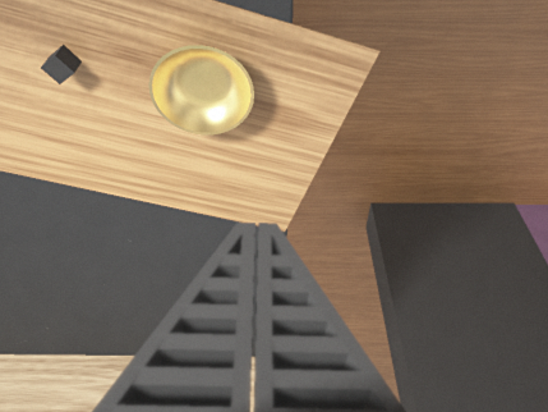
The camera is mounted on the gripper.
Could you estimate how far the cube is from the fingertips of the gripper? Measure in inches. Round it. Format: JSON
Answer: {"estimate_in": 13}
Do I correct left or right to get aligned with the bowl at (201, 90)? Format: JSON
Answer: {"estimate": "left"}
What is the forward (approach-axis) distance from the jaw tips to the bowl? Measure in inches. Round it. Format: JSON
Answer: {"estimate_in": 11}
